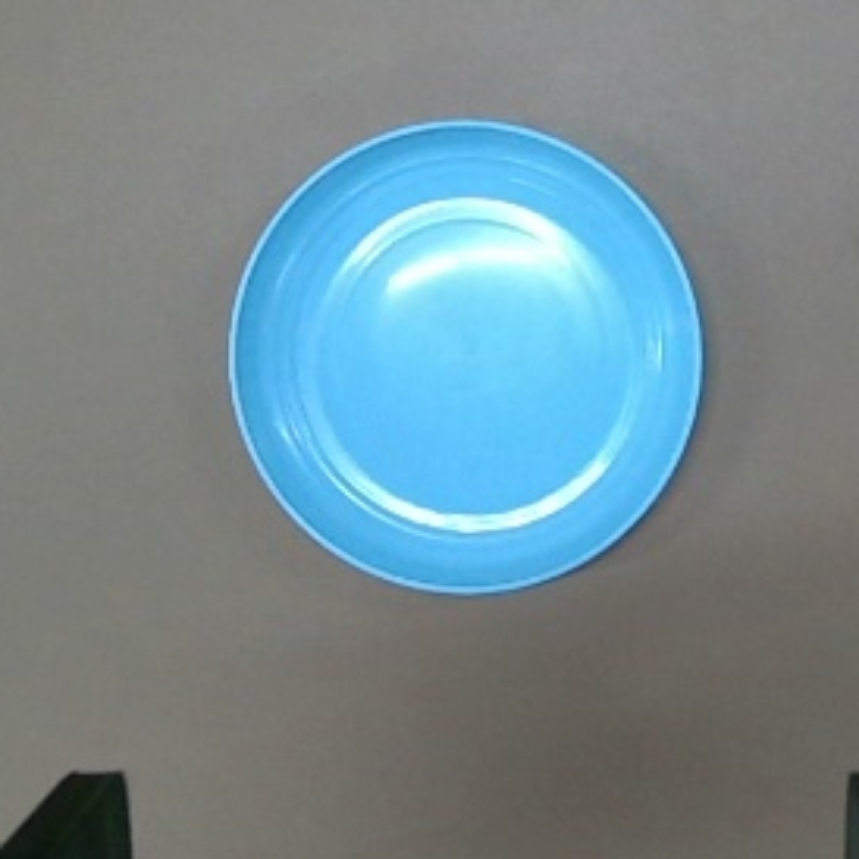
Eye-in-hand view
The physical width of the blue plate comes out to 20 cm.
